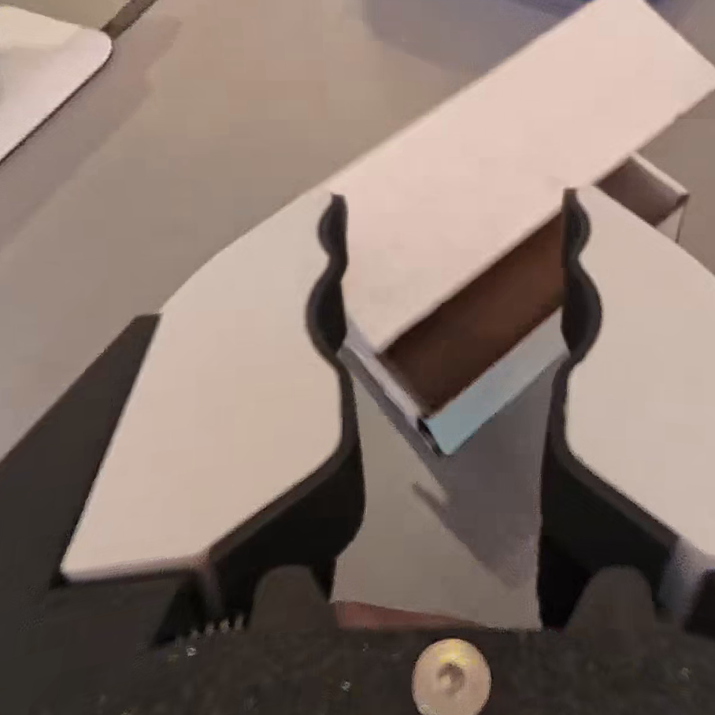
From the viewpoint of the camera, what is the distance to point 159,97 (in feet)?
1.49

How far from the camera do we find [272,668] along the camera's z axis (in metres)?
0.06

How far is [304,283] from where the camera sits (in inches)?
3.91

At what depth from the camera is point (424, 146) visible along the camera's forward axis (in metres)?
0.19

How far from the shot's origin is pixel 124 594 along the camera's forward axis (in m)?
0.07

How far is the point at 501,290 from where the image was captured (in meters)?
0.23

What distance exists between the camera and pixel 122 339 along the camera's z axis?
95 mm

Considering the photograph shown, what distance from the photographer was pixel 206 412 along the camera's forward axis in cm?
8.3

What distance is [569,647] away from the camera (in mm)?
54
